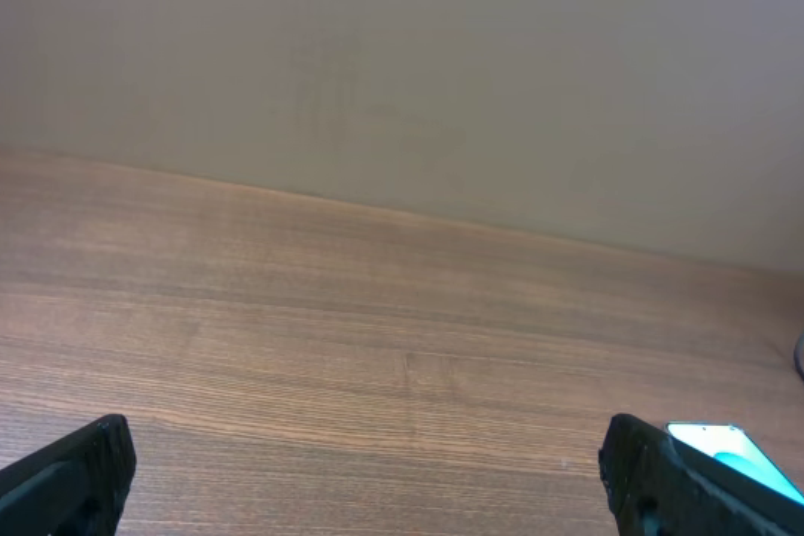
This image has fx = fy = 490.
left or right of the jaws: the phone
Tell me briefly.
Right, no doubt.

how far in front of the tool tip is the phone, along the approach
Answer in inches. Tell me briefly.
Estimated 7.8 inches.

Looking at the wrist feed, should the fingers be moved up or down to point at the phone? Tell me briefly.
Down.

